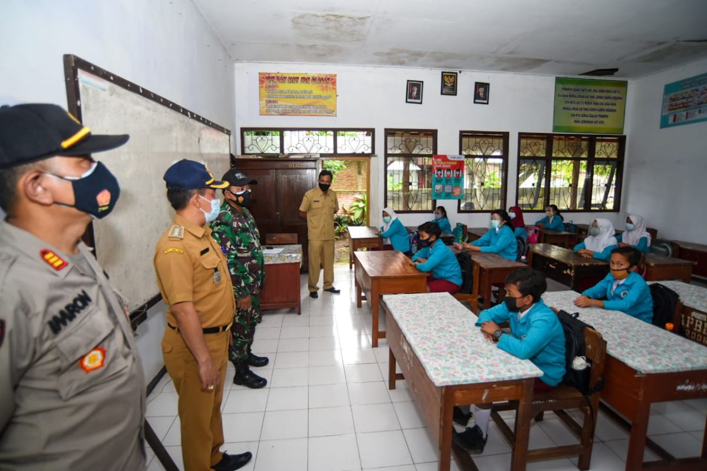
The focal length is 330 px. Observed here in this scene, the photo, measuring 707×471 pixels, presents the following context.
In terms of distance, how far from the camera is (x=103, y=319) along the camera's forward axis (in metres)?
0.87

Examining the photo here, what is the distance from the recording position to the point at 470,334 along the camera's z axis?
74.2 inches

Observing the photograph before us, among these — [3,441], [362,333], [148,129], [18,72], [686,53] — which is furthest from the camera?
[686,53]

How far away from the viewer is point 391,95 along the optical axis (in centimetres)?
630

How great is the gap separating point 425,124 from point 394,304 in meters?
5.00

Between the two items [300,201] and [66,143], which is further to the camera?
[300,201]

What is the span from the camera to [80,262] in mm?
906

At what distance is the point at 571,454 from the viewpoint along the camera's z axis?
181 centimetres

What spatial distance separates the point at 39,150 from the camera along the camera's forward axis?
0.75 metres

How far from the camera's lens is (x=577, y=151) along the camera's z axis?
7.02m

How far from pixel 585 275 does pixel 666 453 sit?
2.17 metres

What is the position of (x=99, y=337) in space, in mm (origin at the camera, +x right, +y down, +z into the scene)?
(-652, 263, 851)

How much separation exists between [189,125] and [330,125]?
3.19 m

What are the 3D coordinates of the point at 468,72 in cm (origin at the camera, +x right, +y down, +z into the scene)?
(223, -318, 645)

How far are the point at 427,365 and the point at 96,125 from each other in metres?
2.22

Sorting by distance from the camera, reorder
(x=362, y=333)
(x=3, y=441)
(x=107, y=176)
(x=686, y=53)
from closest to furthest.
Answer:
(x=3, y=441) → (x=107, y=176) → (x=362, y=333) → (x=686, y=53)

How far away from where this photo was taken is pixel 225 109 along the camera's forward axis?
5.18 meters

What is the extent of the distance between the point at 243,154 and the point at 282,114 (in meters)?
1.02

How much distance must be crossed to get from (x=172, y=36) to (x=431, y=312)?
3443 mm

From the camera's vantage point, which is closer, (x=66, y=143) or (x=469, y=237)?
(x=66, y=143)

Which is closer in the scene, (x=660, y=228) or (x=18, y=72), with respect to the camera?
(x=18, y=72)

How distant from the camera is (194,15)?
3846 millimetres

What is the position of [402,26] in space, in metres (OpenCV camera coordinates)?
(0.68, -2.88, 4.56)
